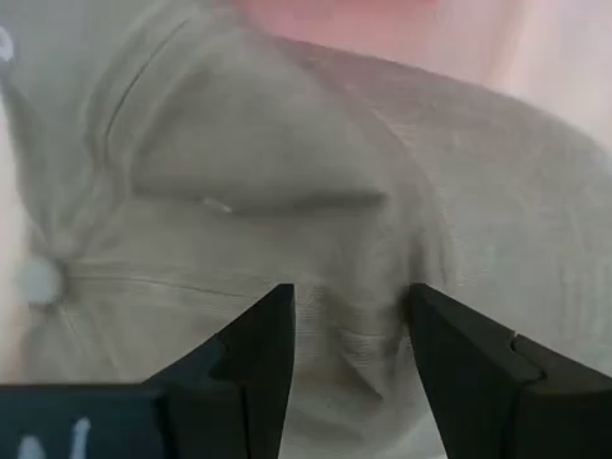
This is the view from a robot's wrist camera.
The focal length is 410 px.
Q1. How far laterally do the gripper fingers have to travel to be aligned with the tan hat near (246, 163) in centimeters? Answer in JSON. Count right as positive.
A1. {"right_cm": -3.2}

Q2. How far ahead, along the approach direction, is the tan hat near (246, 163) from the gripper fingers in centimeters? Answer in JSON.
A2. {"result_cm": 2.9}

